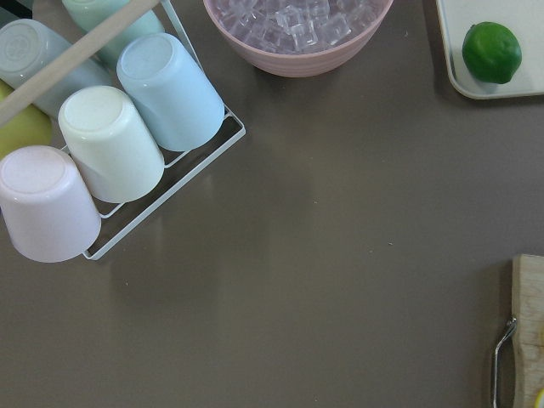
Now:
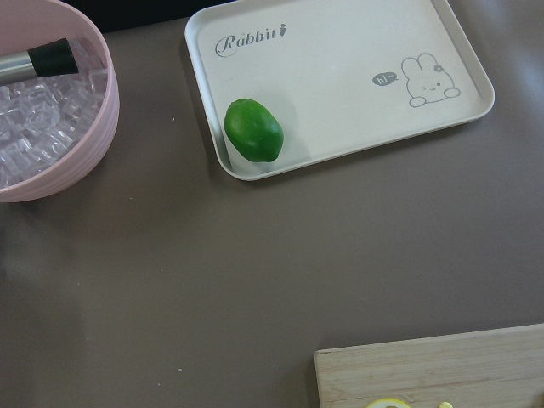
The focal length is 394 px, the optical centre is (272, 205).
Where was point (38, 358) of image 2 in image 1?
[272, 208]
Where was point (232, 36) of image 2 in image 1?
out of view
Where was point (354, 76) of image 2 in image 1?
out of view
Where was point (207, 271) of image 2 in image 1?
[423, 169]
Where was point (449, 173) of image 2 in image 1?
out of view
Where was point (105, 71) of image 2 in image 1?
out of view
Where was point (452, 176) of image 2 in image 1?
out of view
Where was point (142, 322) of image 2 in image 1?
[361, 199]
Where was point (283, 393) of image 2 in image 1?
[478, 282]
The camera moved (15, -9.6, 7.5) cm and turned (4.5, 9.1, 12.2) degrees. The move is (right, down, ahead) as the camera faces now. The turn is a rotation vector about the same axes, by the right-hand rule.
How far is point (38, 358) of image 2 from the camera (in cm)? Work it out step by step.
Same point in image 1: (272, 208)
Lens distortion: small
Corrected for the turn = (272, 208) rotated by (-4.5, -9.1, -12.2) degrees = (213, 246)
Parallax in x = 213 - 38 = 175 px
Pixels from centre = 213 - 272 = -59 px
Depth = (focal length * move right - pixels from centre * move ahead) / parallax = (394 * 15 - (-59) * 7.5) / 175 = (5910 - (-442.5)) / 175 = 6352.5 / 175 = 36.3 cm
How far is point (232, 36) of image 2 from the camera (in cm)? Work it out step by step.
Same point in image 1: out of view, so can't triangulate
Estimated depth: about 46.2 cm
